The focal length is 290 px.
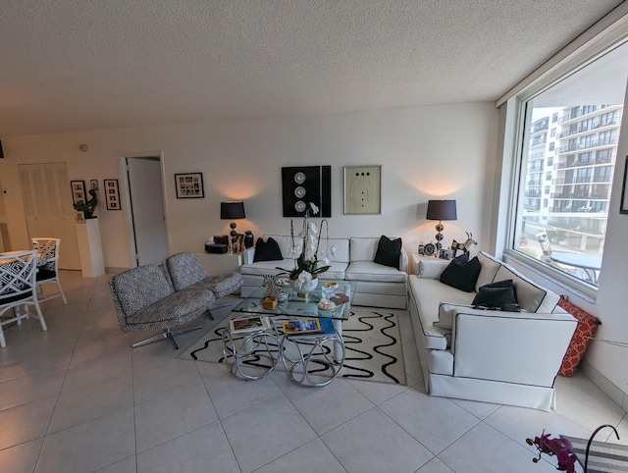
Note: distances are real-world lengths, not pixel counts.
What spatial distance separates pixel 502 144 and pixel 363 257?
2.23 meters

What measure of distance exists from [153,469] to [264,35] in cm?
278

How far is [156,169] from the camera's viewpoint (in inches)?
222

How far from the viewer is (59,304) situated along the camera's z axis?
3.94m

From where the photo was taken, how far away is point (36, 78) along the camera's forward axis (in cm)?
274

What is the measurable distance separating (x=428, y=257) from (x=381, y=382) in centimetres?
193

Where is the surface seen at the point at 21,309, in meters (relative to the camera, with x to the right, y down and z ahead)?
(-3.80, 0.95, 3.82)

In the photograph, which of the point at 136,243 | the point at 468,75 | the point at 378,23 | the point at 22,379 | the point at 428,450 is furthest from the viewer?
the point at 136,243

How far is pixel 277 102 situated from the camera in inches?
145

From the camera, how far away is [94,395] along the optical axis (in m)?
2.16

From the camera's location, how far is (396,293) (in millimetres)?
3557

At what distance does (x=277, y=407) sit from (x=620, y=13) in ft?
11.2

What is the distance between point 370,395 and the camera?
2.10m

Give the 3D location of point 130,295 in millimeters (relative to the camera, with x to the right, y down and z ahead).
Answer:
(-1654, 537, 2660)

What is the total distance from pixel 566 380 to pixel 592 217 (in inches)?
51.5

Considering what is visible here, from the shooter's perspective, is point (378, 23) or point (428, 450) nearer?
point (428, 450)

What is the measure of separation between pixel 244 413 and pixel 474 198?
3741 millimetres

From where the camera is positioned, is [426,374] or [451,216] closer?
[426,374]

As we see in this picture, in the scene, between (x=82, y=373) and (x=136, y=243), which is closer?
(x=82, y=373)

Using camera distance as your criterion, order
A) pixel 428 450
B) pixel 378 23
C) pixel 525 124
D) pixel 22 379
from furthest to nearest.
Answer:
pixel 525 124 → pixel 22 379 → pixel 378 23 → pixel 428 450

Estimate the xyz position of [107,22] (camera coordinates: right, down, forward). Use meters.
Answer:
(-1.34, -1.39, 1.91)

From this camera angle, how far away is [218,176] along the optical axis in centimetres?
473

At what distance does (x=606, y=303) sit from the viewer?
82.6 inches
